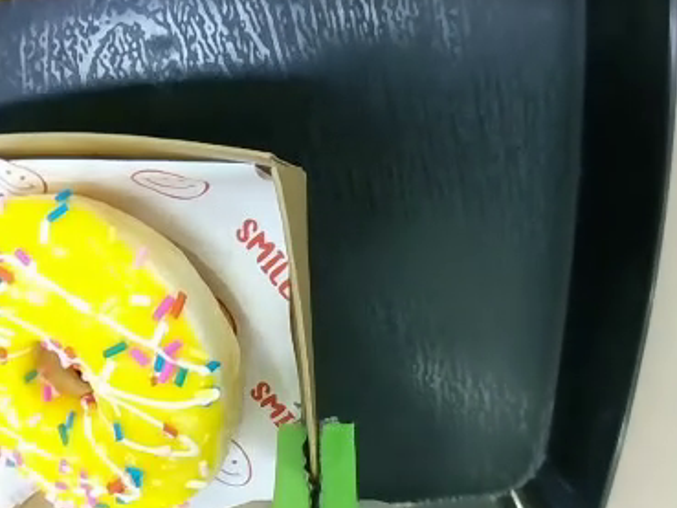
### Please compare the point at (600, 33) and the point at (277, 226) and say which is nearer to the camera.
the point at (277, 226)

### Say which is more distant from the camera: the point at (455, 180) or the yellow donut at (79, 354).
the point at (455, 180)

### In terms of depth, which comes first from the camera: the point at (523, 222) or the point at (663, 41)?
the point at (663, 41)

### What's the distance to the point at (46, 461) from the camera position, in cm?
approximately 17 centimetres

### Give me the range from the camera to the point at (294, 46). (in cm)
approximately 19 centimetres

